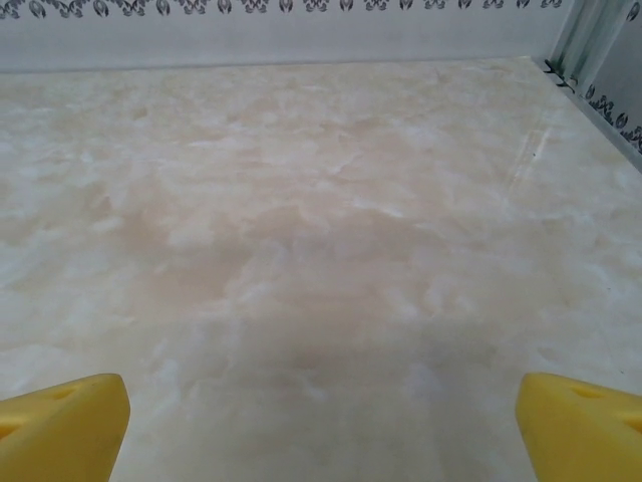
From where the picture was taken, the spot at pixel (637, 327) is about 19.4 centimeters away.
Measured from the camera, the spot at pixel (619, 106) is 38.4 centimeters away.
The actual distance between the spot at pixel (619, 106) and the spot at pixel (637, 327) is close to 29.4 centimeters.
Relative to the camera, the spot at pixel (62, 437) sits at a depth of 7.3 centimeters.
